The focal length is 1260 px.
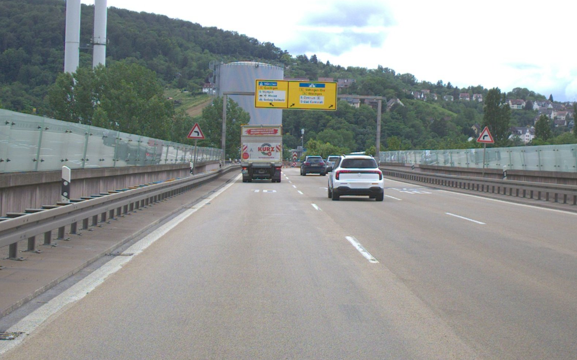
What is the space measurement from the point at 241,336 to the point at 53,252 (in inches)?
336

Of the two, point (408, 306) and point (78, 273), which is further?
point (78, 273)

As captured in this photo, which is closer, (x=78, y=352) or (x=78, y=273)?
(x=78, y=352)

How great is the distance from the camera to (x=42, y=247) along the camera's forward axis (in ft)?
58.8

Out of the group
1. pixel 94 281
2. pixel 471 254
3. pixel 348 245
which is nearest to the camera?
pixel 94 281

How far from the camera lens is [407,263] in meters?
18.6

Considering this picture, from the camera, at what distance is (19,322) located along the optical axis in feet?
37.9

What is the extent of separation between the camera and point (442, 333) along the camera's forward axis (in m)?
11.1

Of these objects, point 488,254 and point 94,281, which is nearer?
point 94,281

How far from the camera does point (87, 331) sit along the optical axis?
1102cm

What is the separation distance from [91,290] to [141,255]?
5.17 m

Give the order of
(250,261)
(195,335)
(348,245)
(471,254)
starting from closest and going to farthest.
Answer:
(195,335), (250,261), (471,254), (348,245)

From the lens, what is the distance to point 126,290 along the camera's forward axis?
14.5 m

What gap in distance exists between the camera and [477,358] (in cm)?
975

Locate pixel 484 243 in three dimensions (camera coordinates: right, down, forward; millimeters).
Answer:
(3661, 1181, 23519)

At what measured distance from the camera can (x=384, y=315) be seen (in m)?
12.4

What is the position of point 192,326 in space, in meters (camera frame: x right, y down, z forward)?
(-0.88, 1.33, 11.47)

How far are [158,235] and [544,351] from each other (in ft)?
49.8

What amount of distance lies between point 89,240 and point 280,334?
11.0 metres

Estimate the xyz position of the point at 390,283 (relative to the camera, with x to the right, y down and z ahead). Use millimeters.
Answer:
(1264, 1277, 15641)

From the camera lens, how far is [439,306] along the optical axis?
43.2ft

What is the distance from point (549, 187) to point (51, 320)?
114 ft

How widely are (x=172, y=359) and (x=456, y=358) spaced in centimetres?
219
